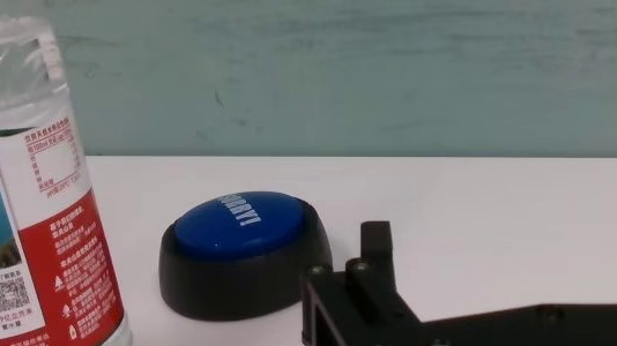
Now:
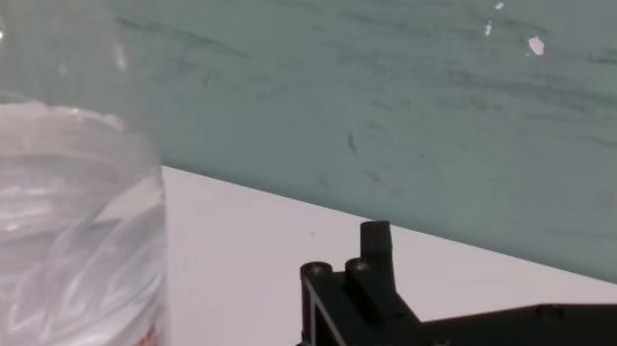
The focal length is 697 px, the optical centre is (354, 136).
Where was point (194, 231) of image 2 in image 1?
[99, 189]
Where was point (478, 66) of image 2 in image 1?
[300, 14]
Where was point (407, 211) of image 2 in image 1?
[272, 143]
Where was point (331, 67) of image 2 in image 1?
[188, 39]
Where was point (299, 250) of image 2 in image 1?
[189, 184]
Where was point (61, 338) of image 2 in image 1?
[15, 104]
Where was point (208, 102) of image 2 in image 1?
[92, 91]
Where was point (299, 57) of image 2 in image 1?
[162, 36]
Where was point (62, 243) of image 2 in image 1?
[7, 51]
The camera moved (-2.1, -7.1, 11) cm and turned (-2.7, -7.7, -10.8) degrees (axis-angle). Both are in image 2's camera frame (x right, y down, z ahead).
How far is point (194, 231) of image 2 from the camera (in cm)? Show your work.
Same point in image 1: (99, 189)
Lens distortion: small
Corrected for the turn = (99, 189) rotated by (2.7, 7.7, 10.8) degrees = (198, 117)
Shift in y = 117 - 231 = -114 px
Pixels from centre = 117 - 136 = -19 px
Depth = (focal length * move down - pixels from centre * move ahead) / shift = (697 * (-7.1) - (-19) * 11) / (-114) = (-4948.7 - (-209)) / (-114) = -4739.7 / (-114) = 41.6 cm
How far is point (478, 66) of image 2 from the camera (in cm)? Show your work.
Same point in image 1: (300, 14)
Lens distortion: small
Corrected for the turn = (300, 14) rotated by (2.7, 7.7, 10.8) degrees = (420, -19)
Shift in y = -19 - 66 = -85 px
Pixels from centre = -19 - 136 = -155 px
Depth = (focal length * move down - pixels from centre * move ahead) / shift = (697 * (-7.1) - (-155) * 11) / (-85) = (-4948.7 - (-1705)) / (-85) = -3243.7 / (-85) = 38.2 cm
